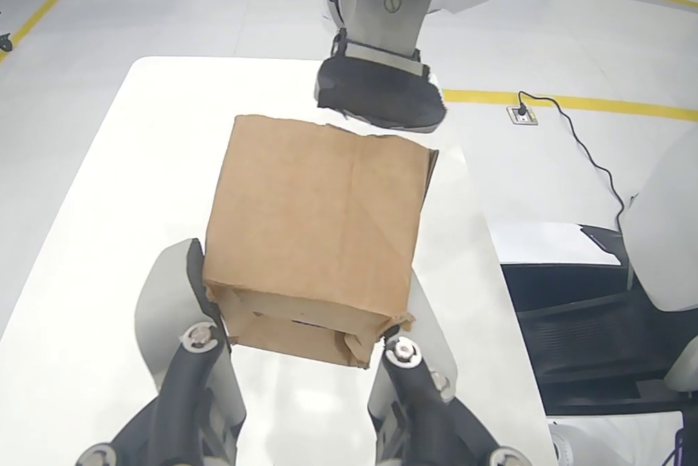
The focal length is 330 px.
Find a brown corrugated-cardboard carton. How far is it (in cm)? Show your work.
Position in the image: (317, 227)
Edge pixels: (208, 220), (412, 259)
Span in pixels = √((412 - 208)² + (259 - 220)²) = 208 px
Physical span ≈ 7.0 cm
Depth = focal length × physical span / span in pixels = 330 × 7.0 / 208 = 11.1 cm
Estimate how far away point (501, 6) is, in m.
2.05
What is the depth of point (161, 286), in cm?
9.9
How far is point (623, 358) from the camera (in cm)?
60.0
